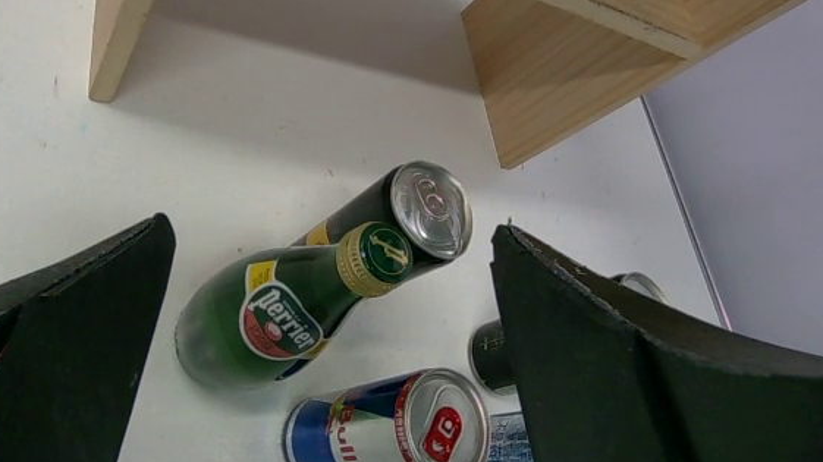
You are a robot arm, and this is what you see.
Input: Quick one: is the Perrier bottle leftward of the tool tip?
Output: Yep
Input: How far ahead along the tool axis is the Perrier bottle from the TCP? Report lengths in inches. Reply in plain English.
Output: Approximately 1.3 inches.
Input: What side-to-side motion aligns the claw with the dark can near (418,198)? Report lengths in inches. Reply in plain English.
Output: 1.5 inches to the right, approximately.
